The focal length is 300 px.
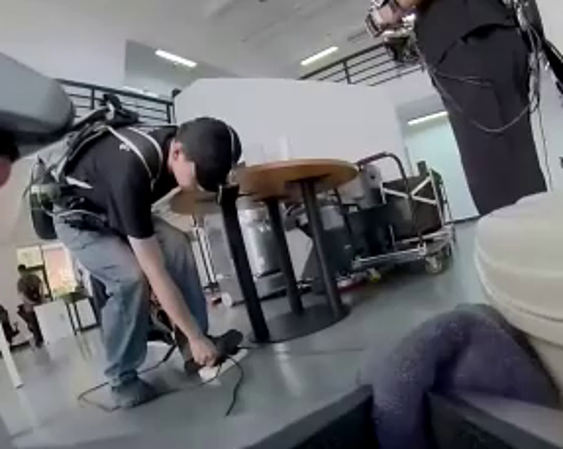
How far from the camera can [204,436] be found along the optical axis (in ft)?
2.362

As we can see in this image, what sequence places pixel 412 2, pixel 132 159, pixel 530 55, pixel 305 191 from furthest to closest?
pixel 305 191
pixel 132 159
pixel 412 2
pixel 530 55

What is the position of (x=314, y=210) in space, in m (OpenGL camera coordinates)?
(0.165, 0.070, -1.520)

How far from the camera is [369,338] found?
1.055 meters

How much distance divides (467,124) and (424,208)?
176.6 cm

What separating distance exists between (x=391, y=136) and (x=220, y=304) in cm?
264.7

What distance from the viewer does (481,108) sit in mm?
713

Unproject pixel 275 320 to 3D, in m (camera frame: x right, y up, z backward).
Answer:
(-0.053, -0.565, -1.764)

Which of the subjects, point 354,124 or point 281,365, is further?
point 354,124

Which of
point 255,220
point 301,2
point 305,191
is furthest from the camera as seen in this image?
point 301,2

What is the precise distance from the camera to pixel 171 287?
3.662 ft

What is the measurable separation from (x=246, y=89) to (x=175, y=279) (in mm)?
4263

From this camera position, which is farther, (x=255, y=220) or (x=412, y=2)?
(x=255, y=220)

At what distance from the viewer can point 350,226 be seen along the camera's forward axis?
77.99 inches

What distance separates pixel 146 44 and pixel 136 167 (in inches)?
252.13

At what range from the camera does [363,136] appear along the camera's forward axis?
3474 mm

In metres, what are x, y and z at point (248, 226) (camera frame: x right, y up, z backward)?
(-0.281, -0.016, -2.615)

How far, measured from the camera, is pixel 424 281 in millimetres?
1625

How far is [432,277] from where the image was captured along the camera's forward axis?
5.406 ft

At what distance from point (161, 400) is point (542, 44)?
1817 mm

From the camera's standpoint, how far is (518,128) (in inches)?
25.74

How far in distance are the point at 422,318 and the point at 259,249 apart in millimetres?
1693
